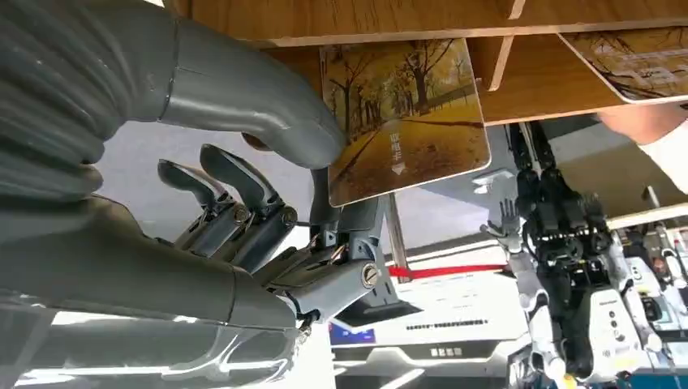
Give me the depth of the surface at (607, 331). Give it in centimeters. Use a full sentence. The camera is separated from the surface at (607, 331) by 154.7 cm.
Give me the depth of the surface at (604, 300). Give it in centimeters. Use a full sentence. The camera is separated from the surface at (604, 300) by 158.4 cm.
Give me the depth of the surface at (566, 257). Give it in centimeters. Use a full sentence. The camera is separated from the surface at (566, 257) by 166.9 cm.
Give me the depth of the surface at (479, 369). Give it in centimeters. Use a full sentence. The camera is separated from the surface at (479, 369) by 686.2 cm.
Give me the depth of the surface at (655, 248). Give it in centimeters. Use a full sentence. The camera is separated from the surface at (655, 248) by 355.3 cm.
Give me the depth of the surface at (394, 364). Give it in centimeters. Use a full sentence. The camera is separated from the surface at (394, 364) by 782.8 cm.
